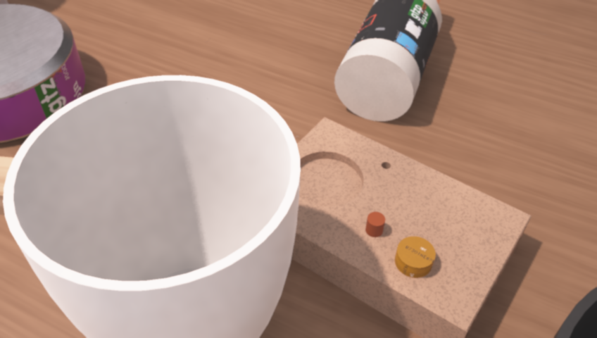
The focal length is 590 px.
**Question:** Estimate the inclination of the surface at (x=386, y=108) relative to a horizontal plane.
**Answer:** 90°

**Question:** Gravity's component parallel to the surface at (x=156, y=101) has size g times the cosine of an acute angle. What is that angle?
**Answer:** 1°

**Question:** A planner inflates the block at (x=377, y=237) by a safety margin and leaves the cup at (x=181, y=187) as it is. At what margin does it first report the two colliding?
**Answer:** 1.4 centimetres

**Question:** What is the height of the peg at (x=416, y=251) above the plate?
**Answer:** 0.7 centimetres

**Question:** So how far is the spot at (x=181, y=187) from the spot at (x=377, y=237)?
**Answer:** 8.2 centimetres

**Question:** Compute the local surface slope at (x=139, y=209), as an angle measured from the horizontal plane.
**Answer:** 78°

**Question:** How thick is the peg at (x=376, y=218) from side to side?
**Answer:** 0.7 centimetres

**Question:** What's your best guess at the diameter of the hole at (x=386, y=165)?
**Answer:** 0.4 centimetres

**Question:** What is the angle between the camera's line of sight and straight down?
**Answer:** 43°

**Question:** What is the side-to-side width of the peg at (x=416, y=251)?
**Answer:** 1.5 centimetres

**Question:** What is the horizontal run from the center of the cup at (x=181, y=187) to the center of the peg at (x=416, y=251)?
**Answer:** 9.0 centimetres

